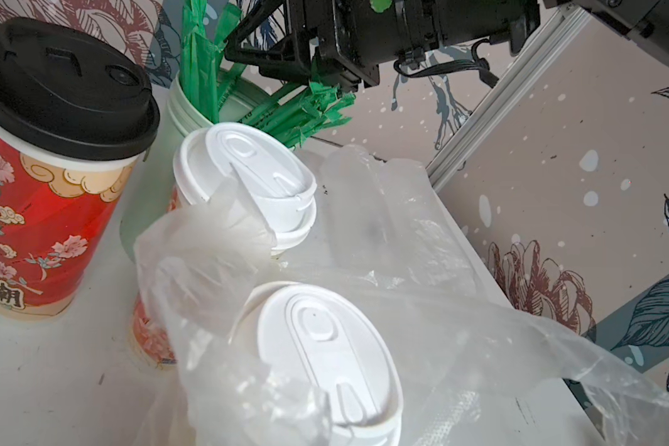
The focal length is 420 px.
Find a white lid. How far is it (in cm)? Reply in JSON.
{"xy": [222, 151], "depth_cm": 23.4}
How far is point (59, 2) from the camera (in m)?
0.540
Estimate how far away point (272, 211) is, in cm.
22.5
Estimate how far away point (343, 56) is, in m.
0.277
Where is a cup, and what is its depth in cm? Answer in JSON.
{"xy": [67, 108], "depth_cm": 19.2}
